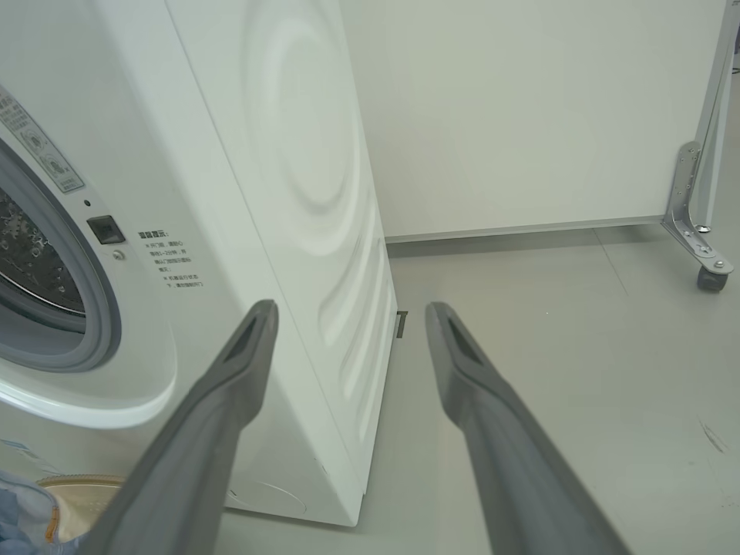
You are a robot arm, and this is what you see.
Operator: Determine the distance from point (622, 210) to point (478, 104).
A: 0.63 m
B: 0.24 m
C: 0.39 m
Robot: C
Operator: Where along the depth axis is point (622, 210), counting from the camera?
A: 0.43 m
B: 0.12 m
C: 0.23 m
D: 0.83 m
Robot: D
Operator: Not the pixel distance, the real one: how far is point (338, 467) from point (419, 418)?
A: 0.22 m
B: 0.44 m
Robot: A
Operator: Which object lies further away from the lens, point (338, 467) or point (478, 104)?
A: point (478, 104)
B: point (338, 467)
Robot: A
